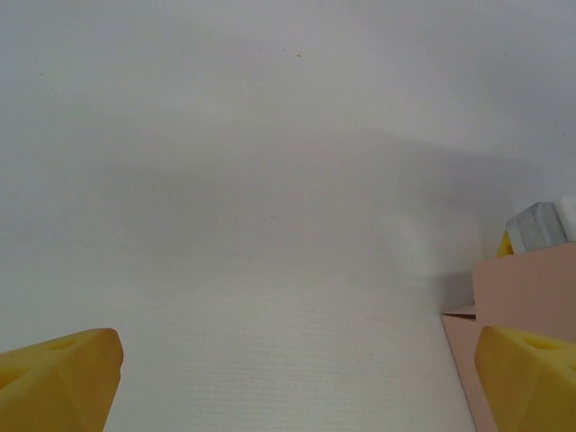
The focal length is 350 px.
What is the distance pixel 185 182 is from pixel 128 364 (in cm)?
11.2

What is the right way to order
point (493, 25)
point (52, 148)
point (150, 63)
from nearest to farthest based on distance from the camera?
point (52, 148), point (150, 63), point (493, 25)

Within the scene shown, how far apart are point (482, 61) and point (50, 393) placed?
43.8 cm

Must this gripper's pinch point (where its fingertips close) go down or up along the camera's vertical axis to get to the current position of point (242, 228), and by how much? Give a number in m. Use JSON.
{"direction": "up", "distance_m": 0.027}

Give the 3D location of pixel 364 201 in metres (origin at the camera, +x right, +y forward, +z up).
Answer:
(0.061, 0.268, 0.011)

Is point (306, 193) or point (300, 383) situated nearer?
point (300, 383)

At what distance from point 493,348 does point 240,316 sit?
15.4 cm

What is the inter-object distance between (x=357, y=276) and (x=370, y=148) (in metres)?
0.105

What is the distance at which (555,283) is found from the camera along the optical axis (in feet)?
0.537

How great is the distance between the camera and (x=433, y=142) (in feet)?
1.014

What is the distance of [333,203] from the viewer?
0.259 metres

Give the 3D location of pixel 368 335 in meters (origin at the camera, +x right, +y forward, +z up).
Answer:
(0.056, 0.238, -0.080)

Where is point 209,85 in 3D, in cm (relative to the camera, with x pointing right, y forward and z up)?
(-5.5, 25.5, 9.5)

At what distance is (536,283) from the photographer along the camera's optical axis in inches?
6.81

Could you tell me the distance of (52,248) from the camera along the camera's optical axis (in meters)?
0.194

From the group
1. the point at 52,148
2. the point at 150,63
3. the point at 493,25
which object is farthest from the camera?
the point at 493,25

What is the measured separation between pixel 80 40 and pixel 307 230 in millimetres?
199

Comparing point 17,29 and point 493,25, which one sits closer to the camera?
point 17,29

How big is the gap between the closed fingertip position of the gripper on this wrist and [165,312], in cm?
13.3

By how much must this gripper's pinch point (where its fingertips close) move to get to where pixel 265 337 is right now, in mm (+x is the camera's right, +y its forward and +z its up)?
(-14, 123, -40)

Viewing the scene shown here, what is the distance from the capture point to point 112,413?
0.594 ft

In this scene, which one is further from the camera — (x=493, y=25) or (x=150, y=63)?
(x=493, y=25)

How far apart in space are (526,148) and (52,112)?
0.405m

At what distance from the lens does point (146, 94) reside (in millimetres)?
238

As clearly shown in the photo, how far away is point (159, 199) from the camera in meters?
0.221

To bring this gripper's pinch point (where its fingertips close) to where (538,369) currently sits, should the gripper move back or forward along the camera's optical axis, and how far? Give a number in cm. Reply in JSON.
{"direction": "back", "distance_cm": 2.2}

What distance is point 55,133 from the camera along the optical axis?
21.2cm
